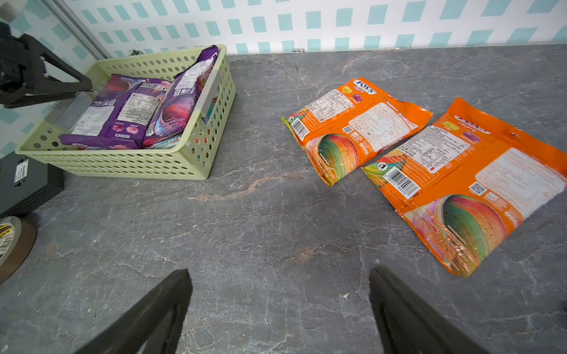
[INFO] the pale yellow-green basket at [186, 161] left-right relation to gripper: left
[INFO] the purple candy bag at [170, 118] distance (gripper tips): 0.27 m
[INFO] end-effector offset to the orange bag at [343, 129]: right by 0.09 m, up by 0.01 m and forward by 0.22 m
